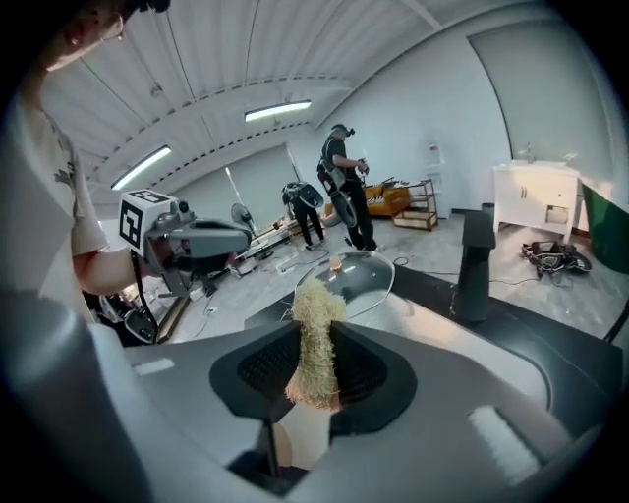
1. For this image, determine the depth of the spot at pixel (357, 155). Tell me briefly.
Looks like 2.99 metres.
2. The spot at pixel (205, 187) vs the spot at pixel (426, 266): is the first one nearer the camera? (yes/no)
No.
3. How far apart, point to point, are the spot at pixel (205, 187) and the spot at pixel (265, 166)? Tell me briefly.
About 1.68 metres apart.
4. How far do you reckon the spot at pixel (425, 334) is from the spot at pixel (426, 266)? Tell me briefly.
About 1.38 metres apart.
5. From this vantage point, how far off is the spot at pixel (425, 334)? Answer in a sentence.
The camera is 0.22 metres from the spot at pixel (425, 334).
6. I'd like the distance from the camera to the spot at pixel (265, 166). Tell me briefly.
Roughly 3.63 metres.
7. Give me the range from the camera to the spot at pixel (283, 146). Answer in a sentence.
Its depth is about 3.61 metres.
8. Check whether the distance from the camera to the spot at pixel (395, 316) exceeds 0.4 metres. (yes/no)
No.
